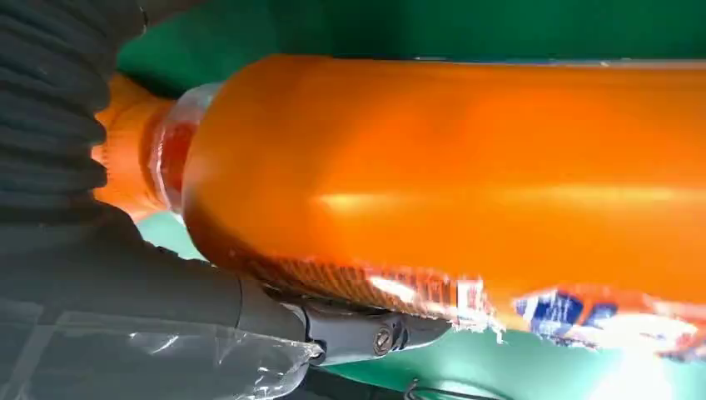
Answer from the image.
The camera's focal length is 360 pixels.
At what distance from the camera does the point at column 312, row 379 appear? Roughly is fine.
I'd say 62 centimeters.
